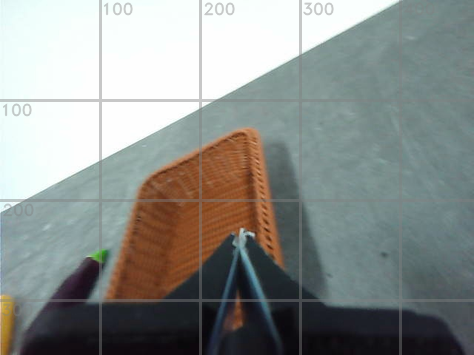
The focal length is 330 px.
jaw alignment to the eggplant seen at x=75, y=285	left: 21.7 centimetres; down: 21.7 centimetres
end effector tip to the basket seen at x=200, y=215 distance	32.2 centimetres
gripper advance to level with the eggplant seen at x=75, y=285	24.1 centimetres
